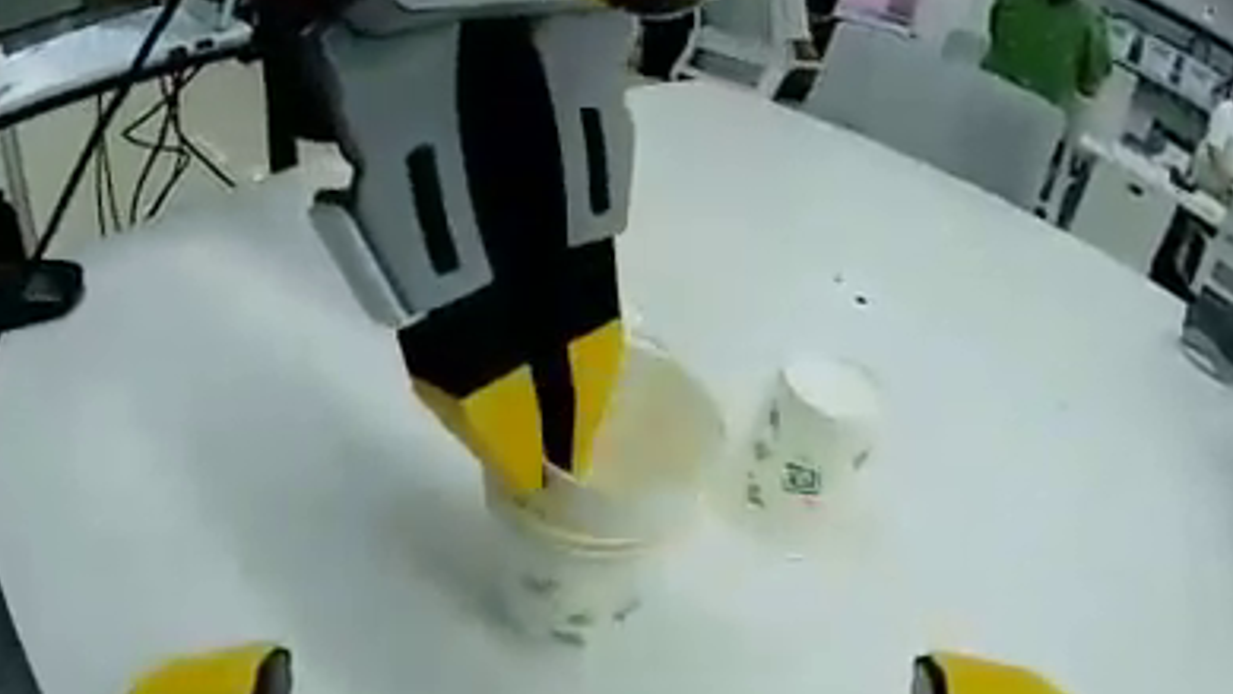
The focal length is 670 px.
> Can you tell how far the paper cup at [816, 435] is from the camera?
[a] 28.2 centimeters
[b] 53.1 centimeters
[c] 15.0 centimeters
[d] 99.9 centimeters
a
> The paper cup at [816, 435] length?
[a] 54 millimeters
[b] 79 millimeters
b
